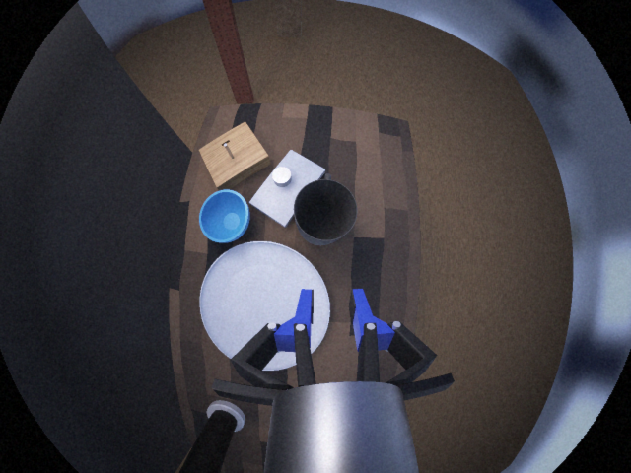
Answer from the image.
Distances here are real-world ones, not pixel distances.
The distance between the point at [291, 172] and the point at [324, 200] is 9.1 centimetres.
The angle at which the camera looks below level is 81°.
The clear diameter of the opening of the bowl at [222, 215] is 8.9 centimetres.
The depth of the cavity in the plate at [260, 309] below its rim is 1.7 centimetres.
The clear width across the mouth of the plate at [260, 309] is 24.8 centimetres.
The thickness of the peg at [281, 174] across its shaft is 3.5 centimetres.
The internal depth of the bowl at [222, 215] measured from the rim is 4.9 centimetres.
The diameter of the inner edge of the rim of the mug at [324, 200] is 8.9 centimetres.
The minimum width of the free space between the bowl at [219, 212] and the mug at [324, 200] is 8.4 centimetres.
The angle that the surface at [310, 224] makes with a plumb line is 90°.
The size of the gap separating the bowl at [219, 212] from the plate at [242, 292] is 1.2 centimetres.
